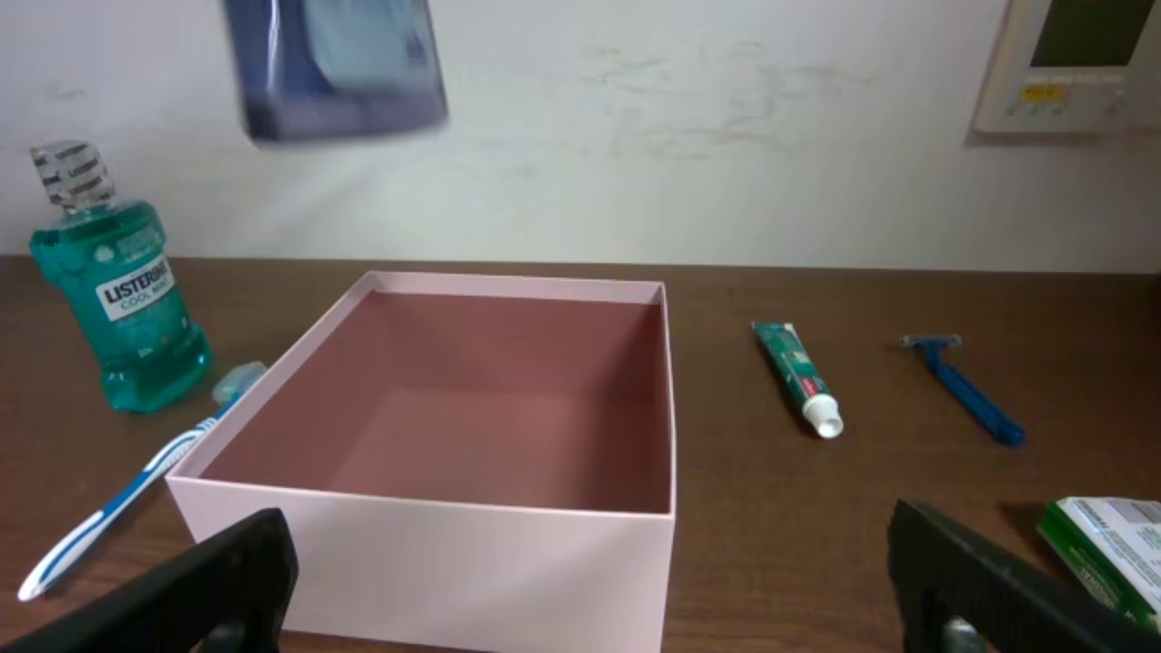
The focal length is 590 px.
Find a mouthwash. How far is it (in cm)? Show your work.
Position in the image: (98, 254)
Edges: (50, 144), (176, 397)
Span in pixels = √((176 − 50)² + (397 − 144)²) = 283 px
Physical span ≈ 17.7 cm
Distance from the camera = focal length × physical span / span in pixels = 590 × 17.7 / 283 = 36.9 cm
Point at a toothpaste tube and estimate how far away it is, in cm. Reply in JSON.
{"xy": [817, 401], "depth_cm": 38.0}
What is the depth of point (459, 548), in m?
0.219
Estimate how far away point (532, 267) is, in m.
0.622
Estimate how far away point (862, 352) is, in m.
0.471
